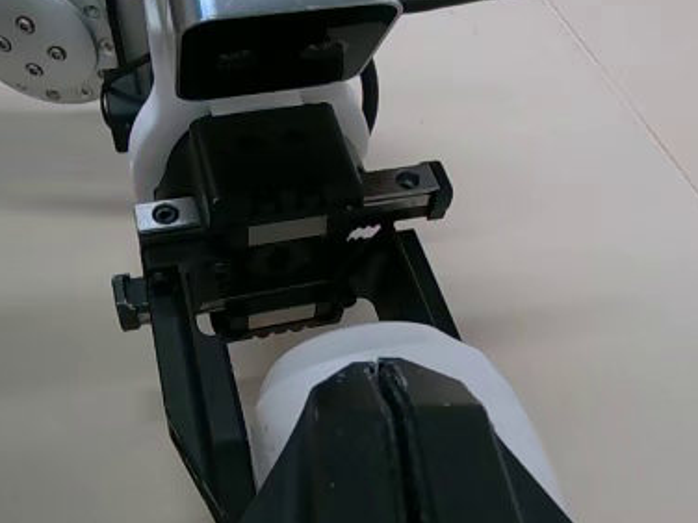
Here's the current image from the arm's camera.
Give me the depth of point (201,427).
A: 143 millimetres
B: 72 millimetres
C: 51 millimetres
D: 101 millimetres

A

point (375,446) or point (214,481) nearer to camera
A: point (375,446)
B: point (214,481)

A

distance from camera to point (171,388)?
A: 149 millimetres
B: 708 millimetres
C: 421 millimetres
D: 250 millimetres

A

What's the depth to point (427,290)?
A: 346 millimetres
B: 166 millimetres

B

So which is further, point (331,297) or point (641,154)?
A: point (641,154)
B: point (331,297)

A

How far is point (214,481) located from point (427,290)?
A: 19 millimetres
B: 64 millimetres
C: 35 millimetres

B

